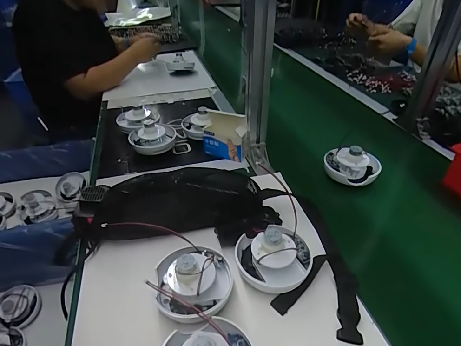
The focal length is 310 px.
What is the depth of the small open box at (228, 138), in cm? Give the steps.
Endpoints: (228, 112), (220, 158)
Actual size ≈ 10.4 cm
Size in pixels = sqrt((228 - 220)^2 + (158 - 112)^2) = 47 px
Distance from the camera = focal length * actual size / size in pixels = 310 * 10.4 / 47 = 68.6 cm
